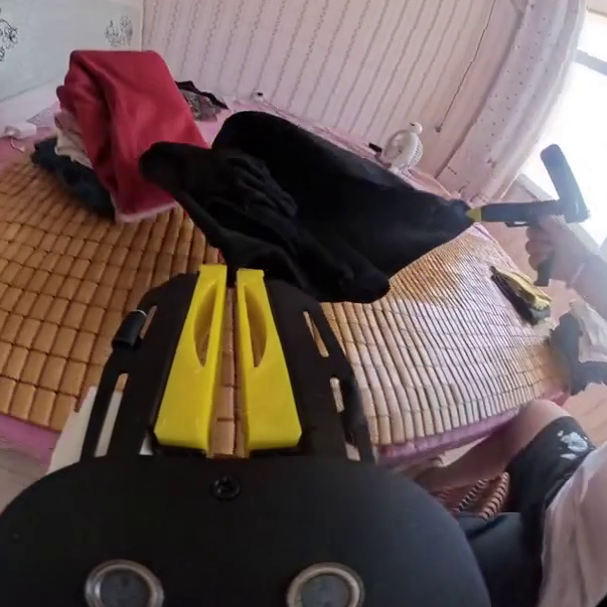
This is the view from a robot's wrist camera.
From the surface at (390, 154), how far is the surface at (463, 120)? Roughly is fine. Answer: 125 centimeters
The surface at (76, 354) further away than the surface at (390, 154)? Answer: no
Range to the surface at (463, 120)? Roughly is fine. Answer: 190 centimeters
